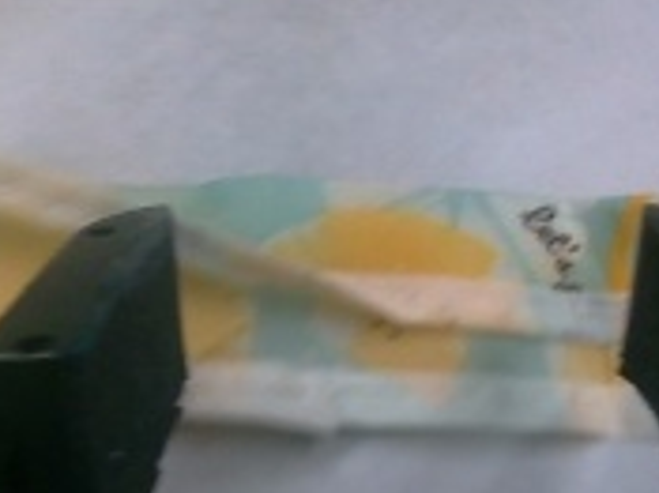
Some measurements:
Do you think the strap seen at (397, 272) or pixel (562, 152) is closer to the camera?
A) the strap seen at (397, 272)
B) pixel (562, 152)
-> A)
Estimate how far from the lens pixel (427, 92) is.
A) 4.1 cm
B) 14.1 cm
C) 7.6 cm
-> B)
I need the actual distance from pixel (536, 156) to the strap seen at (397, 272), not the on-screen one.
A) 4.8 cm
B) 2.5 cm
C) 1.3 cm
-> A)
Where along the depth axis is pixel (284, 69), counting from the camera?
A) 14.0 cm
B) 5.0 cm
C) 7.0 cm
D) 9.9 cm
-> A)
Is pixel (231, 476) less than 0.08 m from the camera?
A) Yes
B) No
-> B)
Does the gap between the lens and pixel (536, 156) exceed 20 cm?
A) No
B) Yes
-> A)
